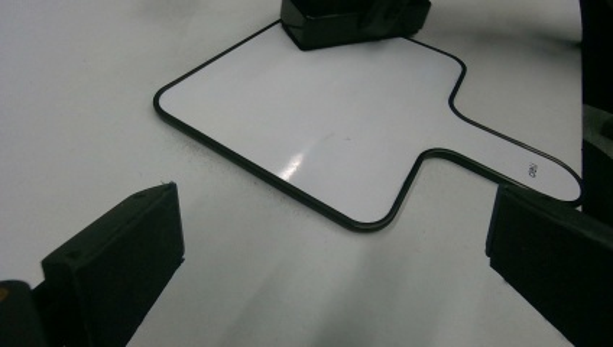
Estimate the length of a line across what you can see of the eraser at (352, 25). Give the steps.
True size ≈ 12.7 cm
Edges: (282, 25), (422, 25)
Size in pixels = 422 - 282 = 140 px
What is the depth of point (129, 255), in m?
0.07
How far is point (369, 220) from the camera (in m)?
0.16
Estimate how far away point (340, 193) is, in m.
0.17
